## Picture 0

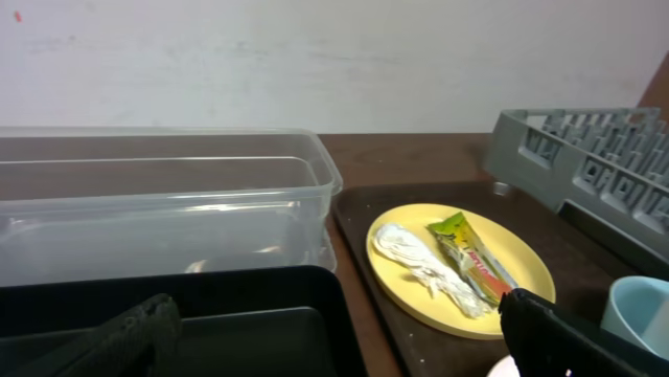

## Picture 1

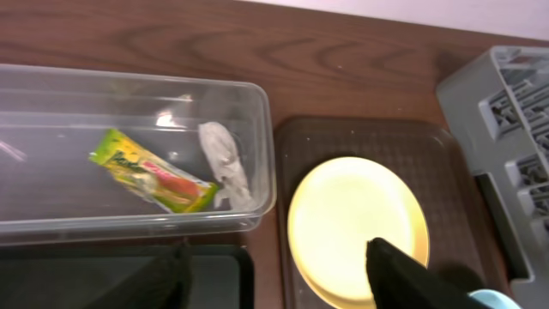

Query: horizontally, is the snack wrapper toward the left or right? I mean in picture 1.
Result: left
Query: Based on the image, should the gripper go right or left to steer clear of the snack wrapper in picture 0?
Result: left
